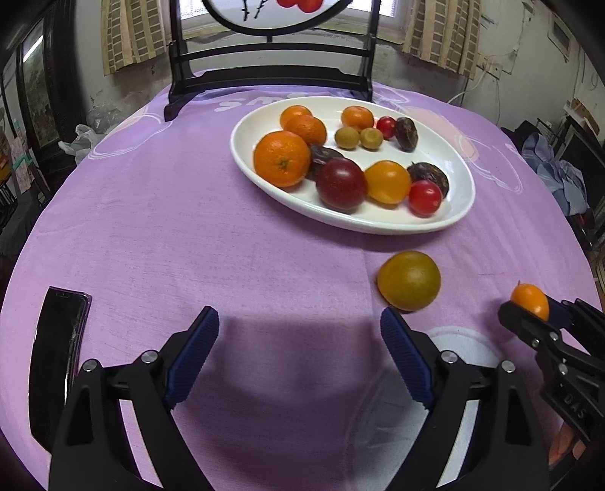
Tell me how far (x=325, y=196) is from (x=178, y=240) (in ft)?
0.38

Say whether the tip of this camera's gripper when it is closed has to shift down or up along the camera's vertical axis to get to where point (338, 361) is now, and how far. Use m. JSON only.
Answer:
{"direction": "down", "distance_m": 0.030}

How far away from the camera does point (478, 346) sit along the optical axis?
0.401ft

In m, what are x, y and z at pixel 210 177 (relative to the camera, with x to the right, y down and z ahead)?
(-0.087, -0.070, 0.207)

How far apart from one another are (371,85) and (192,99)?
1.117 feet

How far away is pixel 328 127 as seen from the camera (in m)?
0.27

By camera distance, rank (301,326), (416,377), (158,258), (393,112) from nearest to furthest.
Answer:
1. (416,377)
2. (301,326)
3. (158,258)
4. (393,112)

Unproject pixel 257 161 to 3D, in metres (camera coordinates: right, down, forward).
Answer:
(-0.031, -0.065, 0.162)

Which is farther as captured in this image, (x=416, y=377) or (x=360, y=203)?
(x=360, y=203)

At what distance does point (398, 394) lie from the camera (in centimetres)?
10.9

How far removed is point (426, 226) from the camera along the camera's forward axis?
13.7 centimetres

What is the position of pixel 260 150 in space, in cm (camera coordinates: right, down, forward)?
(-2.8, -7.2, 15.9)

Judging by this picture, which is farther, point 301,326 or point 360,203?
point 360,203

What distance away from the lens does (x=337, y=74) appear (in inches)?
12.60

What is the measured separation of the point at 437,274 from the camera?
0.406ft

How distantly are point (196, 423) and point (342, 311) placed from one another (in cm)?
11.3

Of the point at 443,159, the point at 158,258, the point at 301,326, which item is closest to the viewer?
the point at 301,326

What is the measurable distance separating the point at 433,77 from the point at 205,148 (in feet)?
3.54

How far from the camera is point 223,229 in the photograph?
0.17m

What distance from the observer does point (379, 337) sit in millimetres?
130

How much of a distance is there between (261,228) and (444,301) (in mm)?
150

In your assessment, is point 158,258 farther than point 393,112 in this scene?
No

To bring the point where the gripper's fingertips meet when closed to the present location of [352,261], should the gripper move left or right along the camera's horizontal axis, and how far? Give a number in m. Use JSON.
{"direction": "right", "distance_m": 0.038}

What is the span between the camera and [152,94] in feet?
2.56

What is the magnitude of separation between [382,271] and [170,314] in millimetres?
139

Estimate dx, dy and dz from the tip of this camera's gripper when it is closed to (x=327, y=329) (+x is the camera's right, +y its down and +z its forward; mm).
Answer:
(17, 13, 3)

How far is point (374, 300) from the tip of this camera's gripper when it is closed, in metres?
0.05
